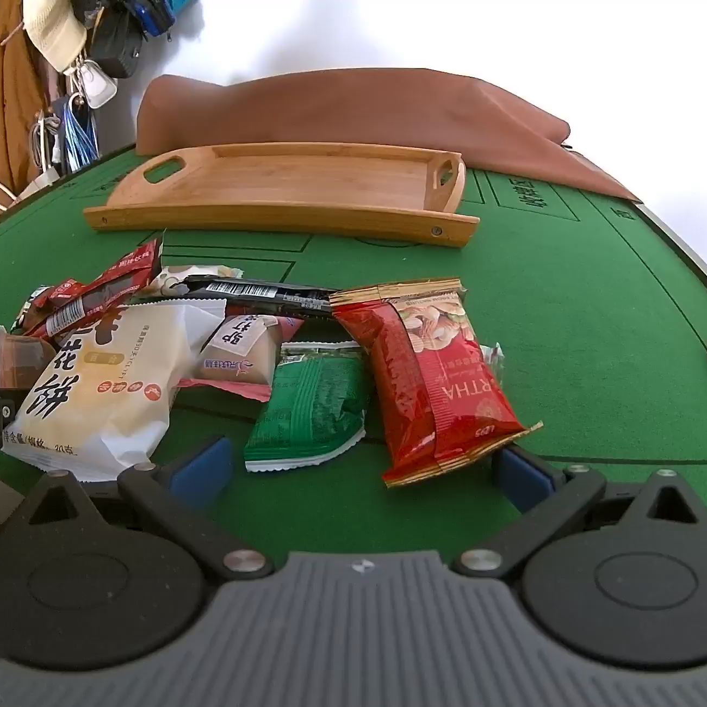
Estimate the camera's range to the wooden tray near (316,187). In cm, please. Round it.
39
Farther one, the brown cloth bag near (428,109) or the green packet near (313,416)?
brown cloth bag
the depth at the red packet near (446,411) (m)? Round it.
0.14
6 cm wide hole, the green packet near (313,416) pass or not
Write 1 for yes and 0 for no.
1
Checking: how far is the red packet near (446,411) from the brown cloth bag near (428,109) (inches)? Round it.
23
